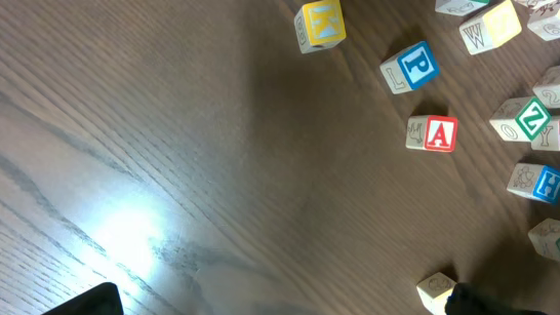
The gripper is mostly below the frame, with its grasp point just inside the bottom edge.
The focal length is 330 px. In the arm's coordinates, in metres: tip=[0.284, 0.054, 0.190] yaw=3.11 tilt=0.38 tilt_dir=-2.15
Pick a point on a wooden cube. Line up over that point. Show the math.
Wooden cube: pixel (318, 18)
Where the gripper would land: (233, 193)
Gap right in the picture ≈ 0.063 m
Gap up in the picture ≈ 0.138 m
Picture right, in the arm's axes = (cos(yaw), sin(yaw)) = (cos(3.11), sin(3.11)) = (-1.000, 0.032)
Picture up, in the arm's axes = (-sin(yaw), cos(yaw)) = (-0.032, -1.000)
Move = gap right · picture right + gap up · picture up = 0.063 · (-1.000, 0.032) + 0.138 · (-0.032, -1.000) = (-0.067, -0.136) m
Target = tip + move = (0.284, 0.054) + (-0.067, -0.136) = (0.217, -0.082) m
Length of the move = √((-0.067)² + (-0.136)²) = 0.152 m
Lined up to begin with (within 0.02 m)? 0.152 ≥ 0.02, so no
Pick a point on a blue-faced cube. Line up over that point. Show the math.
Blue-faced cube: pixel (409, 70)
Where the gripper would land: (233, 193)
Gap right in the picture ≈ 0.141 m
Gap up in the picture ≈ 0.104 m
Picture right, in the arm's axes = (cos(yaw), sin(yaw)) = (cos(3.11), sin(3.11)) = (-1.000, 0.032)
Picture up, in the arm's axes = (-sin(yaw), cos(yaw)) = (-0.032, -1.000)
Move = gap right · picture right + gap up · picture up = 0.141 · (-1.000, 0.032) + 0.104 · (-0.032, -1.000) = (-0.144, -0.099) m
Target = tip + move = (0.284, 0.054) + (-0.144, -0.099) = (0.140, -0.045) m
Length of the move = √((-0.144)² + (-0.099)²) = 0.175 m
Lined up to begin with (within 0.02 m)? 0.175 ≥ 0.02, so no
